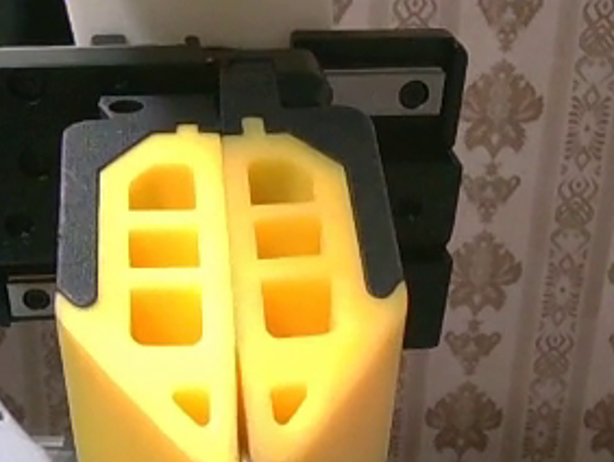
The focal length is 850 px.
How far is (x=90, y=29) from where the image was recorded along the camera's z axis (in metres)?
0.176

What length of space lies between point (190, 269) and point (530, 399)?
0.680 metres

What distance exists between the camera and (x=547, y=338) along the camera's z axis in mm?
736

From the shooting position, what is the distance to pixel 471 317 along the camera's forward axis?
2.383ft

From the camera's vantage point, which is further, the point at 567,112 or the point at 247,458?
the point at 567,112

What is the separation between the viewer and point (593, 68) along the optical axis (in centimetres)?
67.5

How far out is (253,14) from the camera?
17.4cm

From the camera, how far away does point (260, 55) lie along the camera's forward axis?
16.3 centimetres

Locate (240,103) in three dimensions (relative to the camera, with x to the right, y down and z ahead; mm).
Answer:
(-12, -22, 149)

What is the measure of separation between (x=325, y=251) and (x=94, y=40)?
79 millimetres

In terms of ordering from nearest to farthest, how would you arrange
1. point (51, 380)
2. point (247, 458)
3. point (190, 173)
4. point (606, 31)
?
point (247, 458), point (190, 173), point (606, 31), point (51, 380)

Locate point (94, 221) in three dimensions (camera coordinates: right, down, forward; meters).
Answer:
(-0.033, -0.001, 0.129)

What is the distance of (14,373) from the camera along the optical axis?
2.337 ft

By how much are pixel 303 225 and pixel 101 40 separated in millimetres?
71

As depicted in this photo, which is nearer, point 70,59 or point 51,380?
point 70,59

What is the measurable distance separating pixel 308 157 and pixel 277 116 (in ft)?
0.037

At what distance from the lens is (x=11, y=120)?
156 mm

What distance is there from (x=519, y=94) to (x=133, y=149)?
0.575 m

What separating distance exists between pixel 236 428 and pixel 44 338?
63.7cm

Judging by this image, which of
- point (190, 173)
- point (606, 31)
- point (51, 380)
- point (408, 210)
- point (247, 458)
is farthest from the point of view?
point (51, 380)

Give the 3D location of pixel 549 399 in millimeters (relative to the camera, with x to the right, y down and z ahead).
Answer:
(213, 149, 754)

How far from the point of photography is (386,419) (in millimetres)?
126

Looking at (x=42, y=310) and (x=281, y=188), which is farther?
(x=42, y=310)
